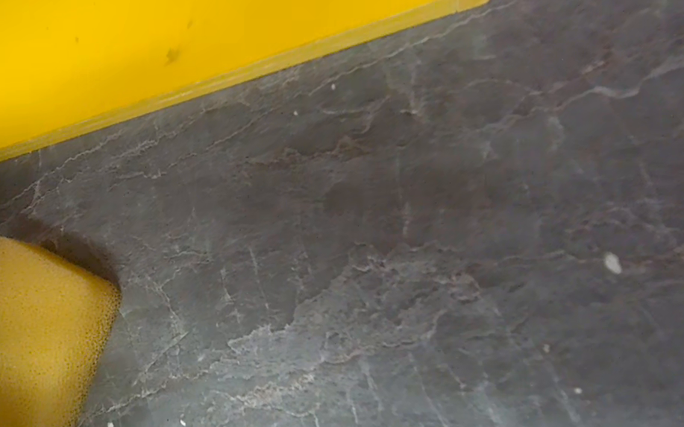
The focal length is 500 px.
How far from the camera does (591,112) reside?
0.207 meters

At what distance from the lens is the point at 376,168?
0.707 feet

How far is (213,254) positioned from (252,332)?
3.7cm

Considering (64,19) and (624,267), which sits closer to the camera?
(624,267)

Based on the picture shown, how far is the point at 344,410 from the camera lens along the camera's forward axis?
198 millimetres

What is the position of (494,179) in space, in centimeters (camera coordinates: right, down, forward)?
(5.1, -1.1, 20.8)

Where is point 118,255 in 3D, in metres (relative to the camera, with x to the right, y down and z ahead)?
(-0.109, 0.019, 0.228)

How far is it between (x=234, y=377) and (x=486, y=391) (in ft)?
0.304

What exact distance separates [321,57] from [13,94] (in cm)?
16.9

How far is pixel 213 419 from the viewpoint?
0.672 ft

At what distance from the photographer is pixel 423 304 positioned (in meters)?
0.202

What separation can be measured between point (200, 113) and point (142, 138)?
3.3cm

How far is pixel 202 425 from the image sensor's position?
0.205m

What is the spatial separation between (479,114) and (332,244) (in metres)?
0.069

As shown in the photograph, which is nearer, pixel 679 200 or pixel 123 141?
pixel 679 200

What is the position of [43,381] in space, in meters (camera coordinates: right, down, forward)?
(-0.130, 0.070, 0.193)

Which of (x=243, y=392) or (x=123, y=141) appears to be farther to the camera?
(x=123, y=141)

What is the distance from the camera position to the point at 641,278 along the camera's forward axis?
0.638 feet

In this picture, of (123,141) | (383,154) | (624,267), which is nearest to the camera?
(624,267)

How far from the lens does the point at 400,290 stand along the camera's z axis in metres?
0.205

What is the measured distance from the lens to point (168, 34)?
9.13 inches

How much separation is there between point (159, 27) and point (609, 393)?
222 millimetres

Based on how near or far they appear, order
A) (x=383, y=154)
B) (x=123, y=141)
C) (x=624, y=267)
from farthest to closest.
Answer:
1. (x=123, y=141)
2. (x=383, y=154)
3. (x=624, y=267)
